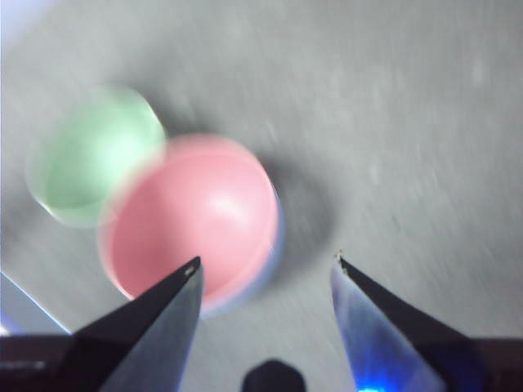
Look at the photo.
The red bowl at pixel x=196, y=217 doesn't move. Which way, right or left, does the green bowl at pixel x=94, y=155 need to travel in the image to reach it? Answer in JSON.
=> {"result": "right"}
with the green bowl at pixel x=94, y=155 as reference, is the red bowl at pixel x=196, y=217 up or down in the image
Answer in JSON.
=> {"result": "down"}
